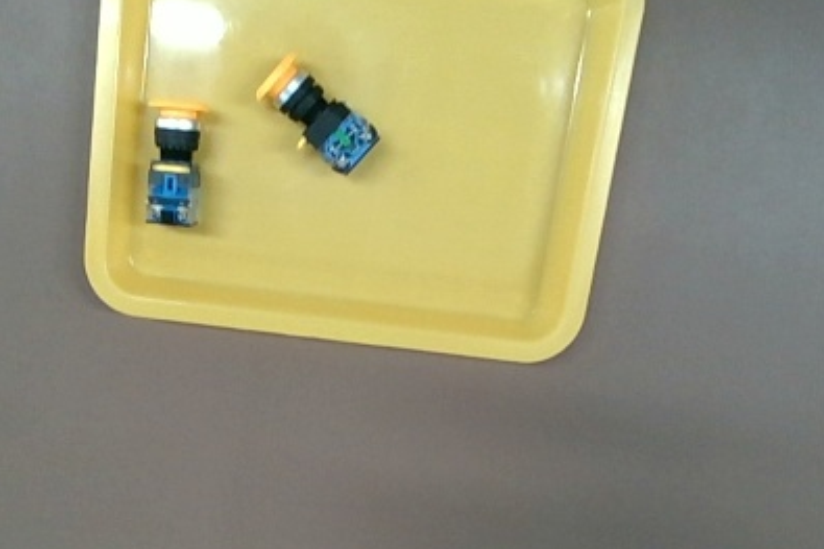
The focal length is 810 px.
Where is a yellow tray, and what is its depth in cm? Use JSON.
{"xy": [480, 42], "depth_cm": 52.5}
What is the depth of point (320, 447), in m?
0.58
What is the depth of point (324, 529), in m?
0.59
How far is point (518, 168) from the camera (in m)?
0.54
